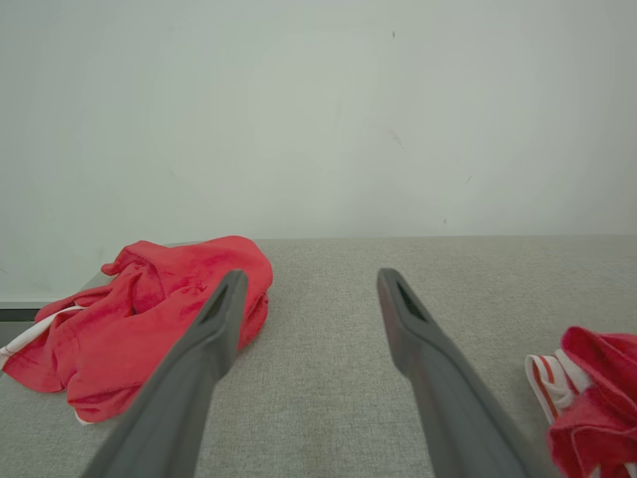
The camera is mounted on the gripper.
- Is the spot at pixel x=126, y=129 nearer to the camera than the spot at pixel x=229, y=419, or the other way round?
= spot at pixel x=229, y=419
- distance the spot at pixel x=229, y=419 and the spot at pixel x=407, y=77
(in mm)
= 568
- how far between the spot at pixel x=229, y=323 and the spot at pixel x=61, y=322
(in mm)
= 254
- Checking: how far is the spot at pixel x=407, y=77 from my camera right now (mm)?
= 560
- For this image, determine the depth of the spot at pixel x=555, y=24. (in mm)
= 533
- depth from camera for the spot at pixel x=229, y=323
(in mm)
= 85
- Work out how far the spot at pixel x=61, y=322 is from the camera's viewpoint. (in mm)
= 254
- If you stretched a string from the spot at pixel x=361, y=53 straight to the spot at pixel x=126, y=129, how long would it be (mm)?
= 437
